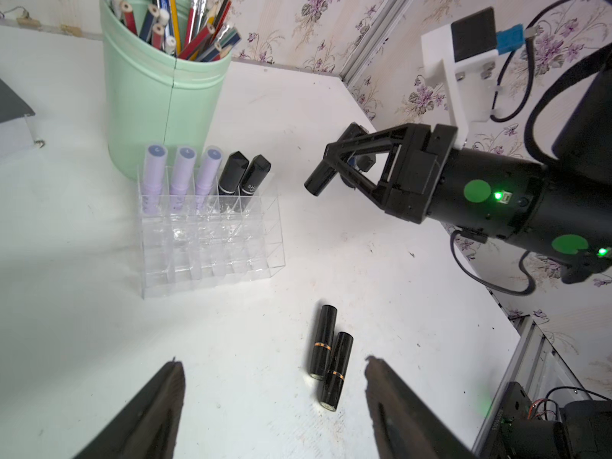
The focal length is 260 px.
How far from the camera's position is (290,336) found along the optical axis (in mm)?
301

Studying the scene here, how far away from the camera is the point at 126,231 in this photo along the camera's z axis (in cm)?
24.8

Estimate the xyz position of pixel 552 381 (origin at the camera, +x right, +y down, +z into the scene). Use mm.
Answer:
(473, 276, 561)

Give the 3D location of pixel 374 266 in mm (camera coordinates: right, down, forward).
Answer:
(108, 55, 437)

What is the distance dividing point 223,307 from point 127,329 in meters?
0.09

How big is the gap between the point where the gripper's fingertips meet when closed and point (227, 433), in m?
0.19

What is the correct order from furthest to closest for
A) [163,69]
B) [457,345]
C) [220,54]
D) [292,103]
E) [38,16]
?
1. [292,103]
2. [457,345]
3. [38,16]
4. [220,54]
5. [163,69]

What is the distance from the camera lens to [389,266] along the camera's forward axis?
45.7 cm

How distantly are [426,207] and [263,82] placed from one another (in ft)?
1.46

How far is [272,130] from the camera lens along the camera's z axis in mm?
454

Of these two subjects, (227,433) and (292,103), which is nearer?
(227,433)

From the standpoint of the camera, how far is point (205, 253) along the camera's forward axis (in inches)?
11.04

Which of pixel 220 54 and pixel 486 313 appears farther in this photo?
pixel 486 313

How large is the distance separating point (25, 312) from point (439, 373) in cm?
49.2

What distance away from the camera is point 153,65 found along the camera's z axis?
17.5 cm

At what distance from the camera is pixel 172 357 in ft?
0.74

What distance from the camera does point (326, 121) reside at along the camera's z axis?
22.34 inches

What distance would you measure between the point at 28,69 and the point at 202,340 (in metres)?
0.36

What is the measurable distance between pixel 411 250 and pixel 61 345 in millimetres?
514

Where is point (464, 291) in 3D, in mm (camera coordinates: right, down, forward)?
(308, 114, 548)

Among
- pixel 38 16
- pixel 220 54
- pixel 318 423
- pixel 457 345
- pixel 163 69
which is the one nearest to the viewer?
pixel 163 69

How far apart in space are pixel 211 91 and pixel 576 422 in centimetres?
54.6

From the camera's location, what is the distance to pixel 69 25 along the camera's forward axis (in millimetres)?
331

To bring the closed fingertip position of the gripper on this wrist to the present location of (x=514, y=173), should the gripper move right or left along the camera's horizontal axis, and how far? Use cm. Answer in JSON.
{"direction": "right", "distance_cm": 14.7}

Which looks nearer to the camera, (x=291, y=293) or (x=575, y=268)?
(x=575, y=268)

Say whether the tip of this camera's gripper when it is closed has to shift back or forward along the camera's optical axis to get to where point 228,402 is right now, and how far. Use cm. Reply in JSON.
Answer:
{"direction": "forward", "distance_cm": 14.1}

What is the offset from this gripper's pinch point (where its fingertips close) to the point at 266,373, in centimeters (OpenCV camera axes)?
(-3.2, 9.1, 17.2)
